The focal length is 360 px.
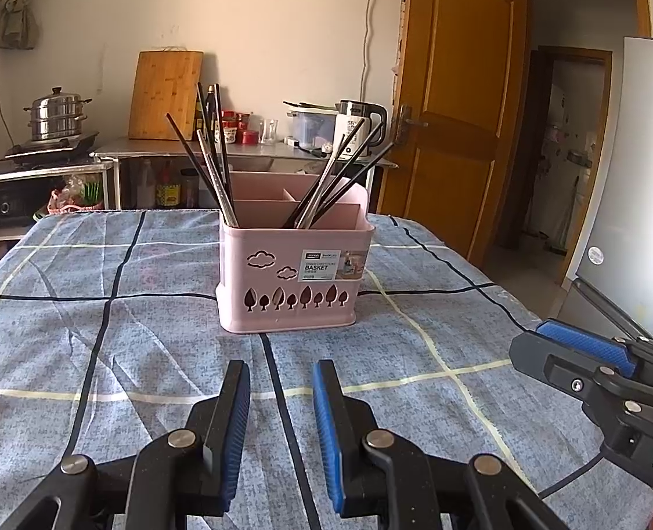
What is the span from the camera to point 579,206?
3.257m

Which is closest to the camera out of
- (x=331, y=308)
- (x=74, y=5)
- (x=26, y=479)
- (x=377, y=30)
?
(x=26, y=479)

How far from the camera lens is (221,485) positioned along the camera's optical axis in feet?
0.216

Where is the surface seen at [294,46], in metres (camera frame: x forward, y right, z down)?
(1.528, -0.128, -1.085)

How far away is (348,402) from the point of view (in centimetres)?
9.7

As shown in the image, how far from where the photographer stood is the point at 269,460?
219 millimetres

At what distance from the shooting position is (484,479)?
0.063 metres

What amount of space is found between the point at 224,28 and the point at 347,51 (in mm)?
630

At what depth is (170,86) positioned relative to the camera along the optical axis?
1381mm

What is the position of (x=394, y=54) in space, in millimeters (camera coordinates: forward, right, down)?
(1686, 401, -1149)

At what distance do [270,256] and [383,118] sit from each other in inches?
47.75

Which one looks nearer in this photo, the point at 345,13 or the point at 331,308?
the point at 331,308

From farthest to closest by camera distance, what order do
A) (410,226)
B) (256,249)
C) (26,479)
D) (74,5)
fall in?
1. (74,5)
2. (410,226)
3. (256,249)
4. (26,479)

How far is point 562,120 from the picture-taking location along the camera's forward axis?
115.63 inches

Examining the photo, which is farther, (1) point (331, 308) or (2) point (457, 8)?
(2) point (457, 8)

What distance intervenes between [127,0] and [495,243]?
332.3cm

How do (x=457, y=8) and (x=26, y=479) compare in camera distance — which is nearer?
(x=26, y=479)

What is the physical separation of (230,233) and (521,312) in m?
0.412

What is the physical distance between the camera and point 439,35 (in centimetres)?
134.5

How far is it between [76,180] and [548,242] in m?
4.109

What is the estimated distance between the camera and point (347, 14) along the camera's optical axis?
59.74 inches

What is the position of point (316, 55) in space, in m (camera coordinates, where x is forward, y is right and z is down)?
(1.577, -0.022, -1.056)

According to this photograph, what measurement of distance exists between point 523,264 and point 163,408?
3254 mm
